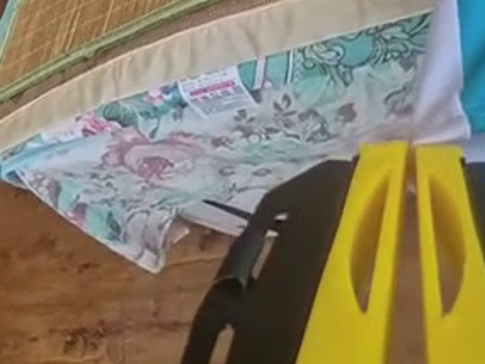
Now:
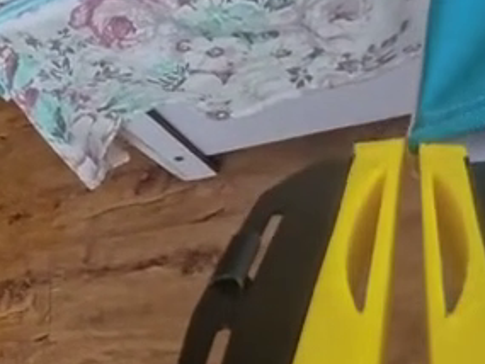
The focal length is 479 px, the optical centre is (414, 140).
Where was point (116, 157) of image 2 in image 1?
[176, 234]
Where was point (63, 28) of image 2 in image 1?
[97, 166]
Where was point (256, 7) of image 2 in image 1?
[298, 142]
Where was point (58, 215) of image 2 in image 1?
[126, 266]
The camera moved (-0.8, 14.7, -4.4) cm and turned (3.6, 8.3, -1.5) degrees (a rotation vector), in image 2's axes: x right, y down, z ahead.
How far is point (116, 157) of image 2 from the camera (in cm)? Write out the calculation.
Match in image 1: (176, 234)
Lens distortion: too large to triangulate
Estimated depth: about 64.0 cm
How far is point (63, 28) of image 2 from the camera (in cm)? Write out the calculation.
Match in image 1: (97, 166)
Lens distortion: too large to triangulate
Estimated depth: about 38.5 cm
